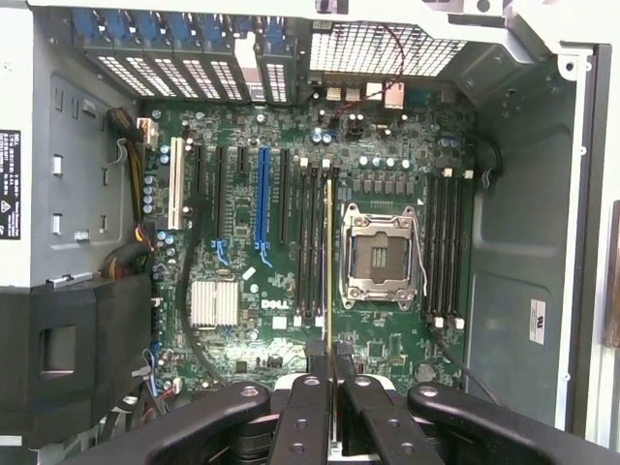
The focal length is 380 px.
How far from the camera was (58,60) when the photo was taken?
24.3 centimetres

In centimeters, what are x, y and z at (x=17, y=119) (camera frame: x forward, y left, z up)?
(22.1, 17.0, 6.9)

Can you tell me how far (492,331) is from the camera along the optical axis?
1.101 feet

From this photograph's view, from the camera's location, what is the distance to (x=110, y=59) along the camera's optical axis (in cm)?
27.2

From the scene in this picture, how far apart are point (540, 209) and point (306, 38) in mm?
206

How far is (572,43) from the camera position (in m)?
0.224

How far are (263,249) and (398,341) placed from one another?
0.162 metres

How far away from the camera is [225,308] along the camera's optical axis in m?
0.368

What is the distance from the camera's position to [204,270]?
372 mm

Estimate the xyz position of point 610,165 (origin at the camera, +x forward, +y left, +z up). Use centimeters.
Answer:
(22.6, -18.1, 4.3)

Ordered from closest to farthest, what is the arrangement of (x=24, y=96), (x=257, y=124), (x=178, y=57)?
(x=24, y=96), (x=178, y=57), (x=257, y=124)

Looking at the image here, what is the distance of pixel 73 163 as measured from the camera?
0.865ft

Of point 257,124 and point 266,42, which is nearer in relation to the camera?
point 266,42

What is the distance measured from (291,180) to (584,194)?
234mm

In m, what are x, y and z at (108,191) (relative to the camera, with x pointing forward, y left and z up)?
(0.314, 0.167, 0.038)

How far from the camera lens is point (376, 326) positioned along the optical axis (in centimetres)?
37.8

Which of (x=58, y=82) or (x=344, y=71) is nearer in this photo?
(x=58, y=82)

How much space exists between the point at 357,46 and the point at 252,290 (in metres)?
0.232

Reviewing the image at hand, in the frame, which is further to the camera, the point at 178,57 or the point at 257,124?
the point at 257,124

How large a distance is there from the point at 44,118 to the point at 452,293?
0.361 m

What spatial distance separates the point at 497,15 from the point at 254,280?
28.5cm

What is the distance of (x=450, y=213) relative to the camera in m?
0.375

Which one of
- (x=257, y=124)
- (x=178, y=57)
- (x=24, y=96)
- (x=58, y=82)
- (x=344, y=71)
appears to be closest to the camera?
(x=24, y=96)
